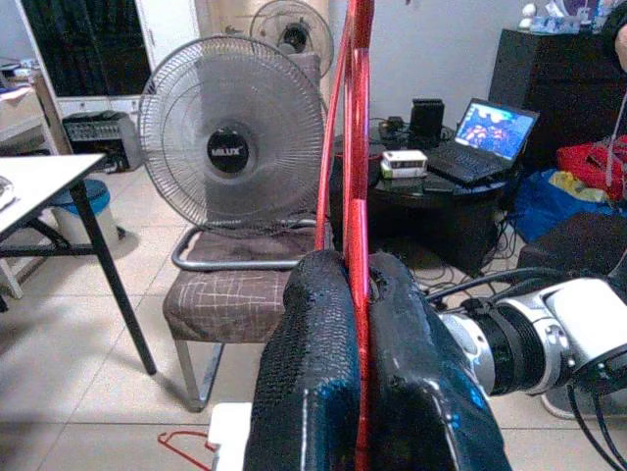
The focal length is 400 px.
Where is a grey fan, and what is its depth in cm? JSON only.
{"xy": [232, 137], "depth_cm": 85.9}
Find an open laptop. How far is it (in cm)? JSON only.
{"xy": [482, 137], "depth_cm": 161.1}
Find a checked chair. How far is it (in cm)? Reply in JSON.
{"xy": [230, 305], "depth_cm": 96.8}
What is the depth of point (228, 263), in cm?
103.2
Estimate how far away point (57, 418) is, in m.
1.121
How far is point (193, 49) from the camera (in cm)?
81.6
